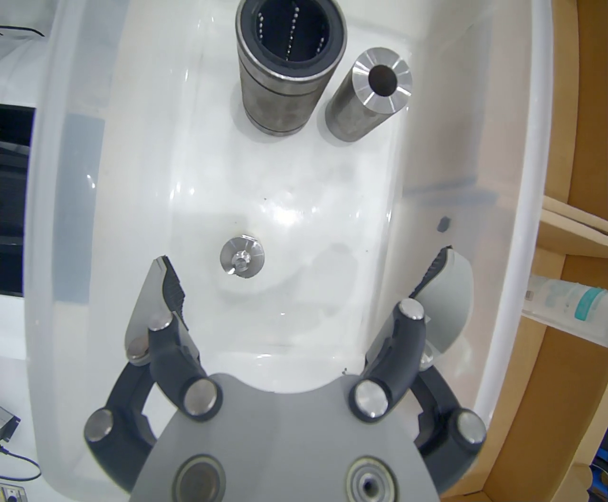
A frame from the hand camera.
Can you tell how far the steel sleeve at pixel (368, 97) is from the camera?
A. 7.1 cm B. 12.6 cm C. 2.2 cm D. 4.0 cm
B.
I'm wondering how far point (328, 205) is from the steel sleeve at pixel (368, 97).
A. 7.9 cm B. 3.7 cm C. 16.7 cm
A.
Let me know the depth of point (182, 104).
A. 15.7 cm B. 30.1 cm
A.
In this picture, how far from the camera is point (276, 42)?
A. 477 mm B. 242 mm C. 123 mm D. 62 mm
C.
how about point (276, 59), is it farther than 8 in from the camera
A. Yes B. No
B.
